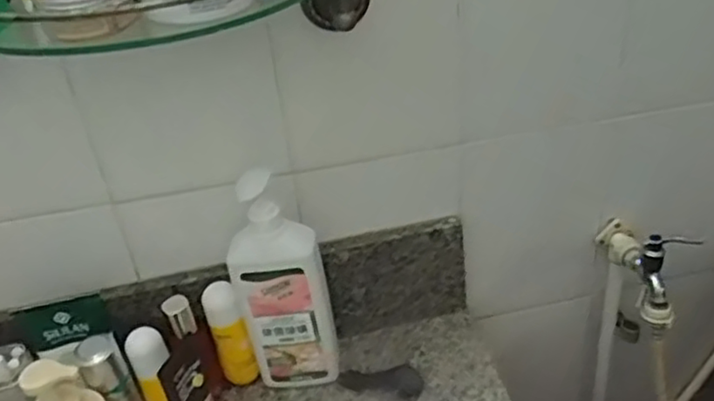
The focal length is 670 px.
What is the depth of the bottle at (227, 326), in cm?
79.9
